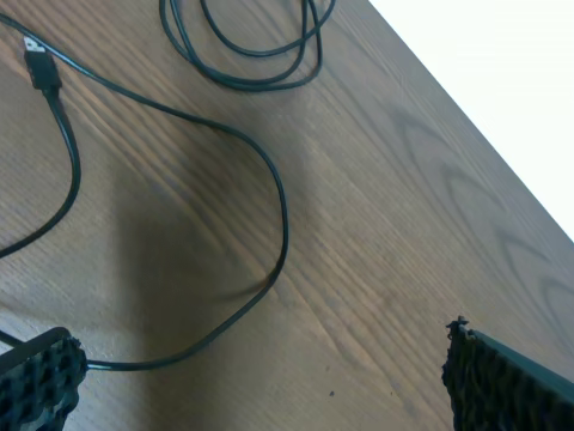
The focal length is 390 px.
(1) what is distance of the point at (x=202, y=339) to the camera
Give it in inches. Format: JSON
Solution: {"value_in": 11.1}
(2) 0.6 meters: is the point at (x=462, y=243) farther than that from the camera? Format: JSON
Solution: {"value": false}
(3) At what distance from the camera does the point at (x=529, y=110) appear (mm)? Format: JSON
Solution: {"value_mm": 463}
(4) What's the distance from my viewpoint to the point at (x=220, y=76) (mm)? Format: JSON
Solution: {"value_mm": 336}
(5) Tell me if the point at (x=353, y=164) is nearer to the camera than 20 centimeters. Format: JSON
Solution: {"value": false}
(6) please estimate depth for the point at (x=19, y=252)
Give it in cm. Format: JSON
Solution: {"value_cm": 23.7}
